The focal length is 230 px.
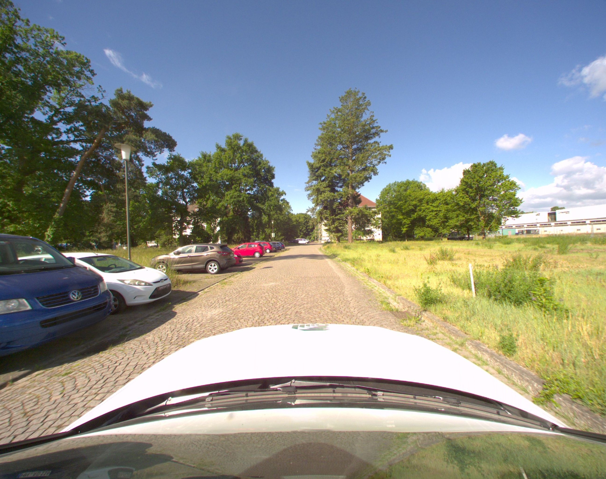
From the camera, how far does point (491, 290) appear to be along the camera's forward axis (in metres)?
4.70

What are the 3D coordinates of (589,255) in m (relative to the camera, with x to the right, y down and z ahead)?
(15.09, 0.94, 12.11)

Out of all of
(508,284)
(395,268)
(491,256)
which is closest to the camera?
(508,284)

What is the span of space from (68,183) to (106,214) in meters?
9.94

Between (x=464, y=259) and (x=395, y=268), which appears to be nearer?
(x=395, y=268)

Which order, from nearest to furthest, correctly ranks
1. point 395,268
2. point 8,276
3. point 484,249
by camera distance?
point 8,276 → point 395,268 → point 484,249

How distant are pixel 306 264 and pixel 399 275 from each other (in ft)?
21.4

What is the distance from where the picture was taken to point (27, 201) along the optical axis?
23.4 meters

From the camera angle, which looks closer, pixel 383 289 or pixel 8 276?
pixel 8 276

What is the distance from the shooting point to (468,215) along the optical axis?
34250mm

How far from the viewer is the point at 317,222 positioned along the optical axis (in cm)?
4736

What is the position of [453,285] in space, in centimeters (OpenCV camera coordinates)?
(377, 120, 585)

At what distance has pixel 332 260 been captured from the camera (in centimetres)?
1706

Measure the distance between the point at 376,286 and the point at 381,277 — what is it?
735mm

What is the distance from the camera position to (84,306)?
3720 millimetres

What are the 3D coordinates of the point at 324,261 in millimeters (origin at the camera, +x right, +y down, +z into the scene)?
(1165, 1605, 15684)

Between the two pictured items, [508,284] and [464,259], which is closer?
[508,284]

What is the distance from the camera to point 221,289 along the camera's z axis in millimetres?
7826

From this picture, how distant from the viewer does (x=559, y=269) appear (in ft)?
27.8

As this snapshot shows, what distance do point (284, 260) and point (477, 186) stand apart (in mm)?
29553

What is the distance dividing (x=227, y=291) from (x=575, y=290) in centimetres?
908

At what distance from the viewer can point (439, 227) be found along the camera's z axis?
4301 centimetres

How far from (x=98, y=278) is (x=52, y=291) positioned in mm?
748
